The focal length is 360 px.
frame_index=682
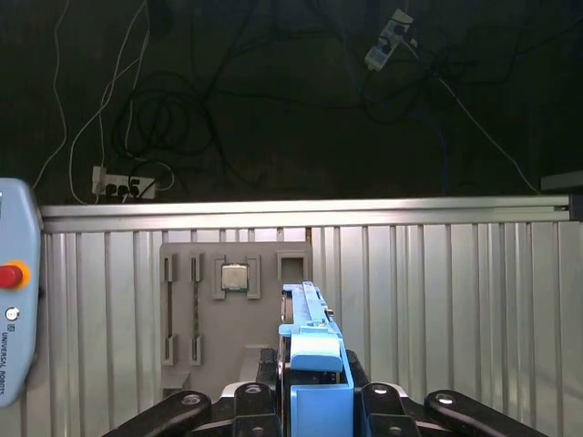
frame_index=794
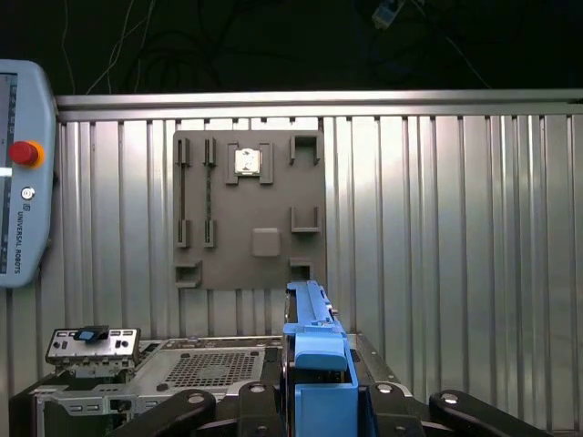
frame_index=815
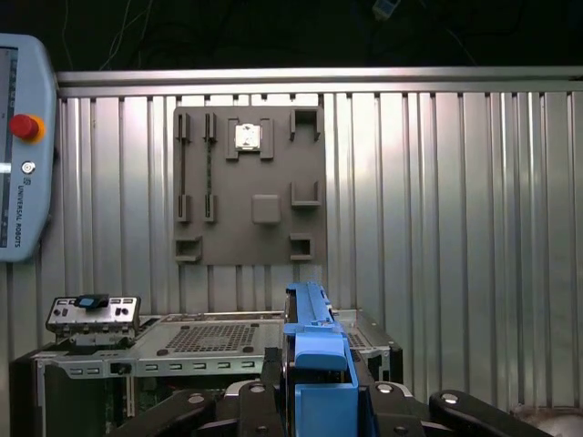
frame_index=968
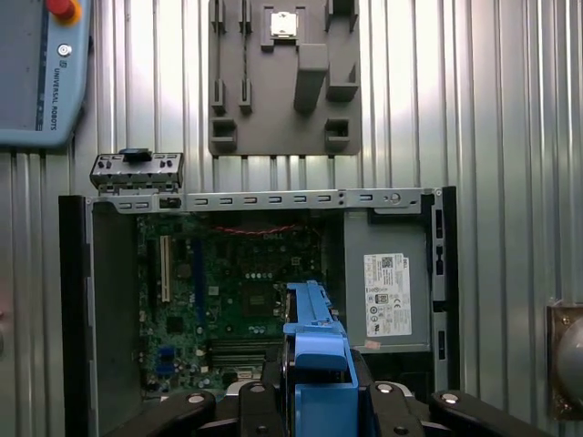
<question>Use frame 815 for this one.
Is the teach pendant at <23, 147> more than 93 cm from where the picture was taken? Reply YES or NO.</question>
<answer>NO</answer>
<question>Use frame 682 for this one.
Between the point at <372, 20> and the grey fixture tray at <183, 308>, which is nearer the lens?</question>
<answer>The grey fixture tray at <183, 308></answer>
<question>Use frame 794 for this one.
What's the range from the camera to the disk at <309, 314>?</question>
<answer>Around 16.3 cm</answer>
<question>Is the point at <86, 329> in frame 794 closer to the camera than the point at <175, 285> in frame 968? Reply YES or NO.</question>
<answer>YES</answer>
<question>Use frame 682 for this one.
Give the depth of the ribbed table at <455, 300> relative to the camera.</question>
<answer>Around 50.7 cm</answer>
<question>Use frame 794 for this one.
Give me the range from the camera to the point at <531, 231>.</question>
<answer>Around 50.7 cm</answer>
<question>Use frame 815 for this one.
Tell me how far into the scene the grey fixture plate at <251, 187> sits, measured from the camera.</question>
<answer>Around 48.9 cm</answer>
